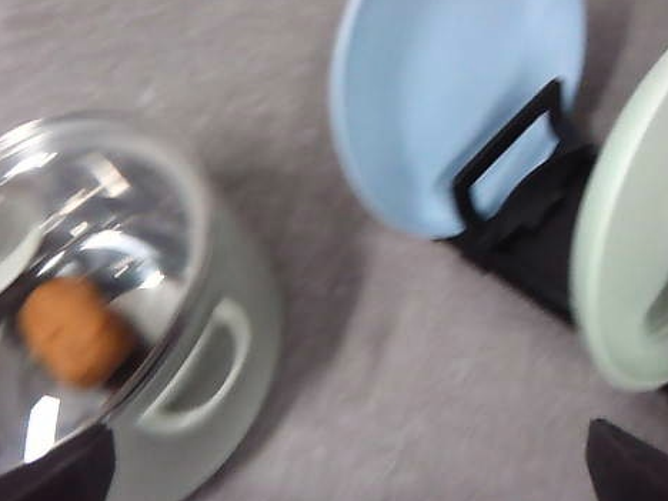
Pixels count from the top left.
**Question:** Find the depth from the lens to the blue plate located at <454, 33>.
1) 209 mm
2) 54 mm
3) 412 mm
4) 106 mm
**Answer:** 3)

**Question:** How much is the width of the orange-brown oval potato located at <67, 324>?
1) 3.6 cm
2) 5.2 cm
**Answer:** 2)

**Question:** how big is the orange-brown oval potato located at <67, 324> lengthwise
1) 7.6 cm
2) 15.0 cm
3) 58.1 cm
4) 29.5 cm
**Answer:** 1)

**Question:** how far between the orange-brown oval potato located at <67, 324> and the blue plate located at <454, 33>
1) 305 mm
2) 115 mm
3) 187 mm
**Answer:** 1)

